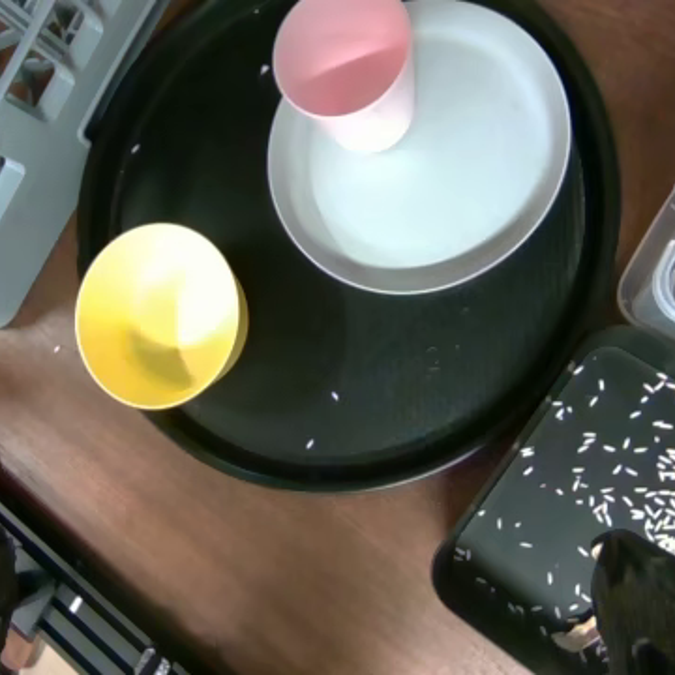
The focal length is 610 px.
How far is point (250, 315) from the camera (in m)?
0.428
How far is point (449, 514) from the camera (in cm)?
38.3
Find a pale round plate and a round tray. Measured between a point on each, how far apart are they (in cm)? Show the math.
Pale round plate: at (407, 216), depth ≈ 39.7 cm
Round tray: at (377, 383), depth ≈ 39.8 cm
Gap in the image plane ≈ 11.0 cm
Depth gap = 39.8 − 39.7 = 0.1 cm
Straight-line distance = √(gap in the image plane² + depth gap²) = √(11.0² + 0.1²) = 11.0 cm
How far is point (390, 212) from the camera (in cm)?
40.0
